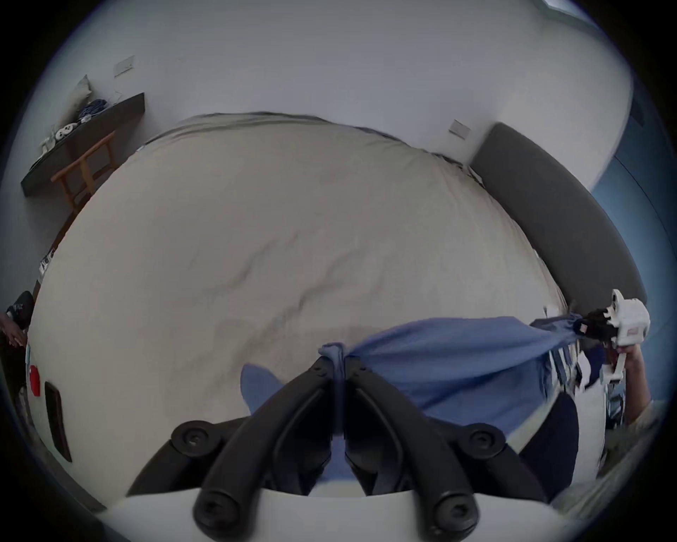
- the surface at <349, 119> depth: 0.936 meters
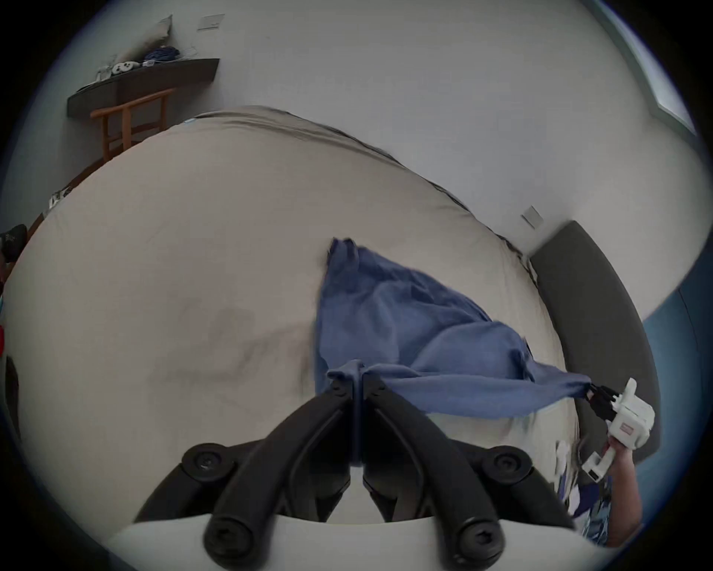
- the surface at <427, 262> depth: 0.496 meters
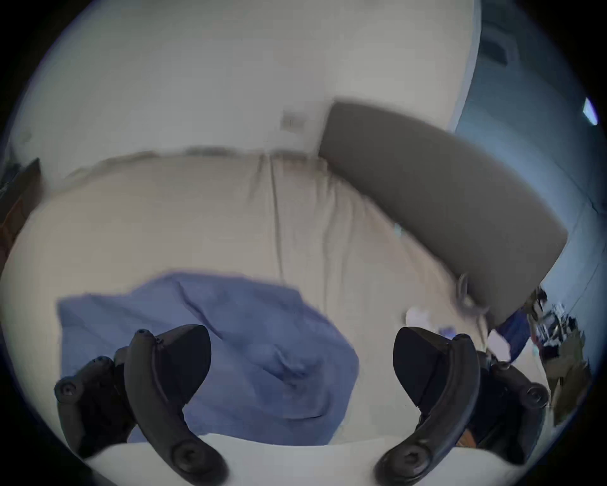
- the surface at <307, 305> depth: 0.338 meters
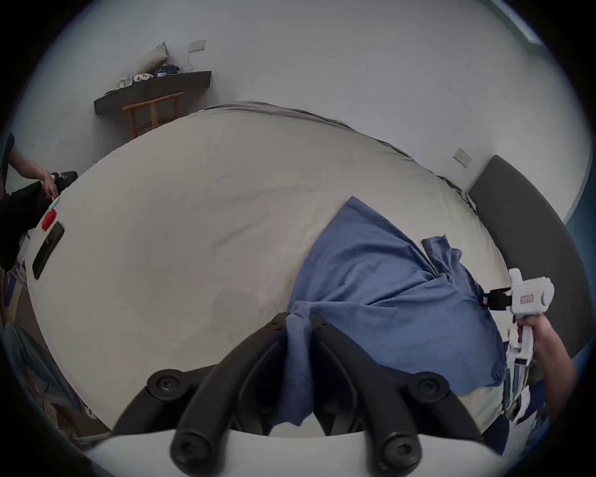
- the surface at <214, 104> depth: 1.030 meters
